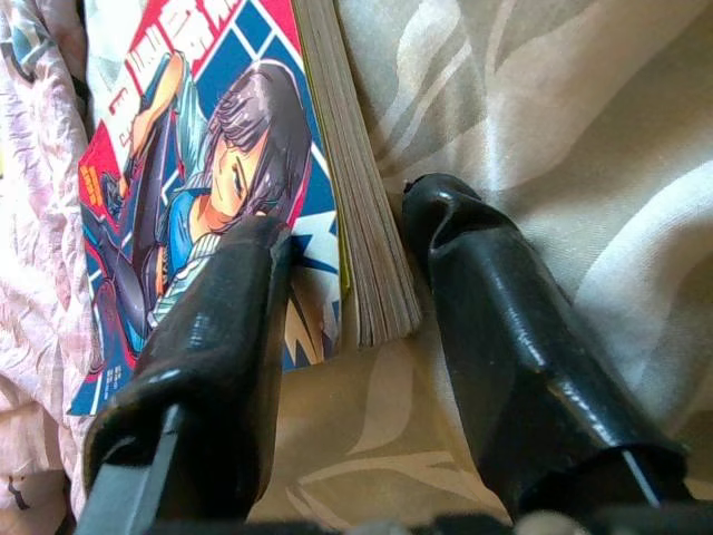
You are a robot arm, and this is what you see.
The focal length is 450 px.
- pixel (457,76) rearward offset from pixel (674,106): 24 mm
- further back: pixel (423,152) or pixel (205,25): Pixel (205,25)
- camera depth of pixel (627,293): 70 mm
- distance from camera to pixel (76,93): 288 mm
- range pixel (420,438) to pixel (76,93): 309 mm
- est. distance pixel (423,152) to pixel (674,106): 45 mm
